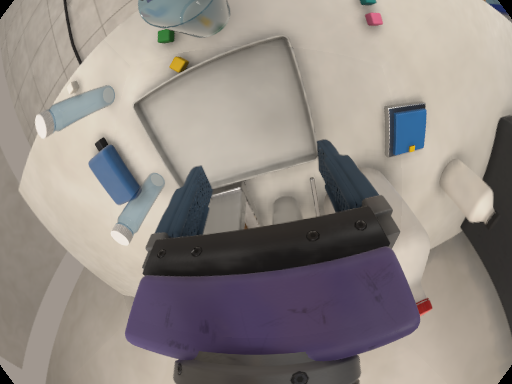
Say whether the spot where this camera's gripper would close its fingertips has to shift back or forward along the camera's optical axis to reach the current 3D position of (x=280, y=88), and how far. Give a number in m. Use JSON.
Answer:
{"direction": "forward", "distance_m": 0.111}

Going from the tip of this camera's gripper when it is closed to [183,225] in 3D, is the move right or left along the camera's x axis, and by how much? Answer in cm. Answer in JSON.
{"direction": "left", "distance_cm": 4.6}

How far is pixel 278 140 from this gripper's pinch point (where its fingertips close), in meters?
0.185

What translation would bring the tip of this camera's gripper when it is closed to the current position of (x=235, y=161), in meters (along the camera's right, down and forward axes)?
(-0.043, -0.037, 0.194)

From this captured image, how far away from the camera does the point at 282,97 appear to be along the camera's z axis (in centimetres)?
27.2

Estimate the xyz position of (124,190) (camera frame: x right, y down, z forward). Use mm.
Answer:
(-295, -3, 345)

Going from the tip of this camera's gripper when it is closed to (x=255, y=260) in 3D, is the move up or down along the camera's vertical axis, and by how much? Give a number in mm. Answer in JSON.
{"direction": "down", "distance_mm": 43}

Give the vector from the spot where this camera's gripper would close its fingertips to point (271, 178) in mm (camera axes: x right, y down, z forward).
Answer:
(27, -6, 221)

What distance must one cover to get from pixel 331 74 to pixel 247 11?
6.65 inches

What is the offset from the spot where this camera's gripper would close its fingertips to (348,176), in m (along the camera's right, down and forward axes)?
(0.047, 0.012, -0.059)

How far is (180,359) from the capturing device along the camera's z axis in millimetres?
36

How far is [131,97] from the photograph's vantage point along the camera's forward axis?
263 mm

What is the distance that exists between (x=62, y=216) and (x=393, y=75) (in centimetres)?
116.5

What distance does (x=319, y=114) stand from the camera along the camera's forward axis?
29.1 centimetres

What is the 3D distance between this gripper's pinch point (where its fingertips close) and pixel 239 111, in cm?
17.9

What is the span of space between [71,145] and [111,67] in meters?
0.258

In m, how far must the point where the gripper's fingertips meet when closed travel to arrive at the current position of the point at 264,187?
0.236

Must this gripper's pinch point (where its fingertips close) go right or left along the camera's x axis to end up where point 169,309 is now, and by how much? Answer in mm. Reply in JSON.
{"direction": "left", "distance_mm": 32}

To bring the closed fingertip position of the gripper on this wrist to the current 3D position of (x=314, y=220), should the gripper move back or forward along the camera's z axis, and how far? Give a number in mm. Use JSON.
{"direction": "back", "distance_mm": 87}

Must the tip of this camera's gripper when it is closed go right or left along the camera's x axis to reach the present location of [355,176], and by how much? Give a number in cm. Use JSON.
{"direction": "right", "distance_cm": 5.0}
